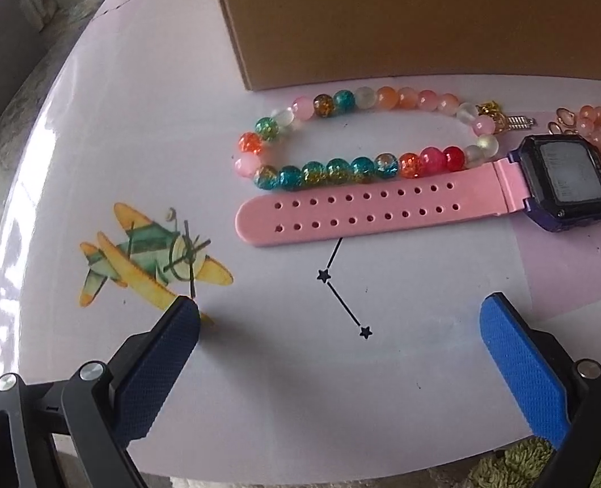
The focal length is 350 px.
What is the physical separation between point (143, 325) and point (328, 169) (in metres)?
0.099

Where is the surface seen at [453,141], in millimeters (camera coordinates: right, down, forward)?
(70, -47, 144)

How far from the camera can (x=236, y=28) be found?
0.129 metres

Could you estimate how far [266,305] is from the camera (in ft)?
0.424

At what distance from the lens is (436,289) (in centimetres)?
12.5

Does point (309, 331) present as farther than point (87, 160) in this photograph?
No

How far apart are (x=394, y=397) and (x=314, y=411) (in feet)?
0.094

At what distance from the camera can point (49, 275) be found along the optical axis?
0.142m

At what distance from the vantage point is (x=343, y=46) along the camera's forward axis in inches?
5.67

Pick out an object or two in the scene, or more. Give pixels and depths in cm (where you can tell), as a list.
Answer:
- printed aeroplane (144, 255): 14.1 cm
- pink-strapped watch (394, 211): 13.2 cm
- multicoloured bead bracelet (365, 169)
- white table (110, 126): 17.0 cm

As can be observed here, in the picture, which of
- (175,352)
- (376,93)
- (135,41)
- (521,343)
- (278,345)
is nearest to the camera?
(521,343)

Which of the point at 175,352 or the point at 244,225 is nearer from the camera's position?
the point at 175,352

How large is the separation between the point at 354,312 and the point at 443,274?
0.124 feet

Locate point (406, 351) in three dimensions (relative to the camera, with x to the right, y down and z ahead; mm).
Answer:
(37, 40, 119)

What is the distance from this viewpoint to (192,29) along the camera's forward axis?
0.192 m

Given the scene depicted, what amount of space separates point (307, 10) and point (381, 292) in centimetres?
12.0

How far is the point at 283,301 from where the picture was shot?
129 mm

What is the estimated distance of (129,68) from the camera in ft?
0.611
